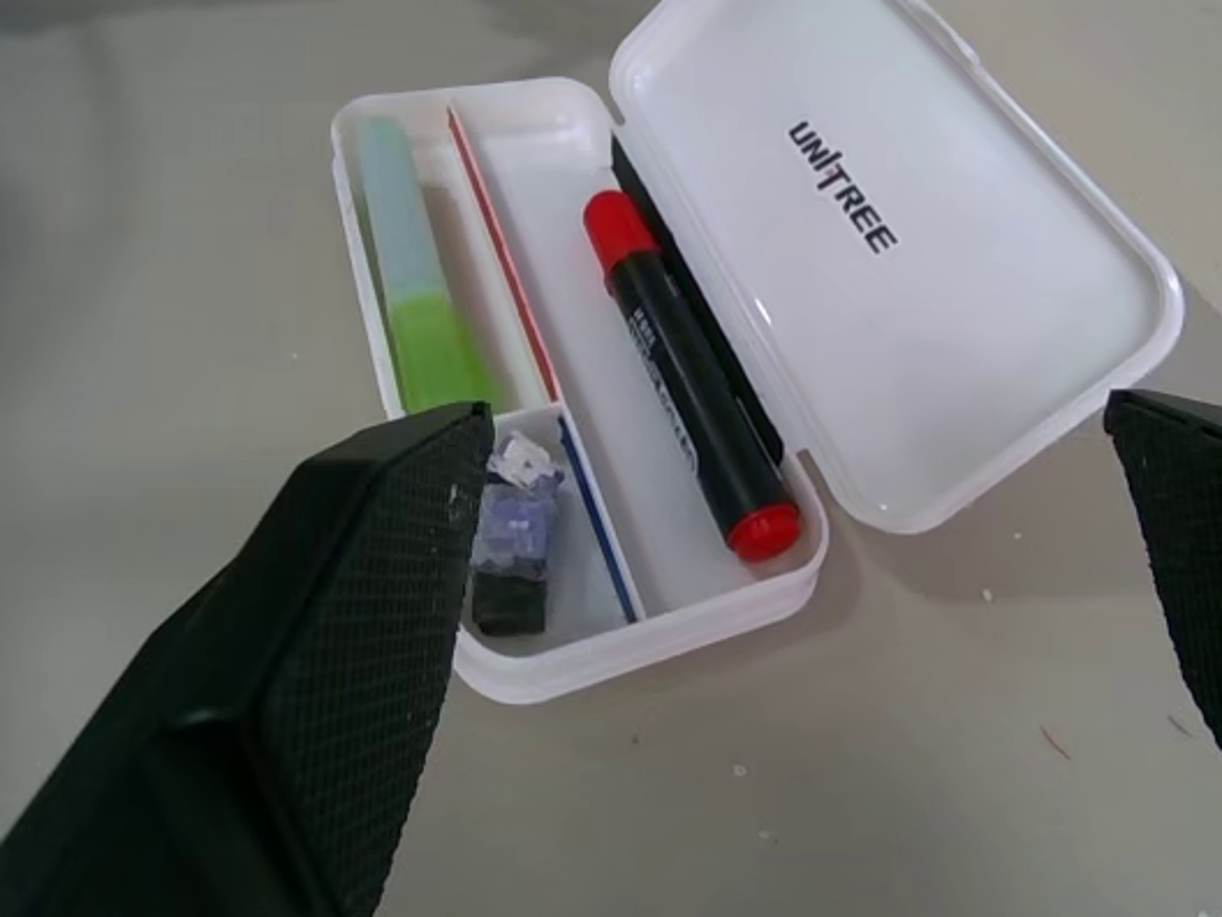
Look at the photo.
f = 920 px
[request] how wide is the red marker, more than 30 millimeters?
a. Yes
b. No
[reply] b
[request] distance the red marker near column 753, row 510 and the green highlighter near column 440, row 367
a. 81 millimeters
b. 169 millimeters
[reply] a
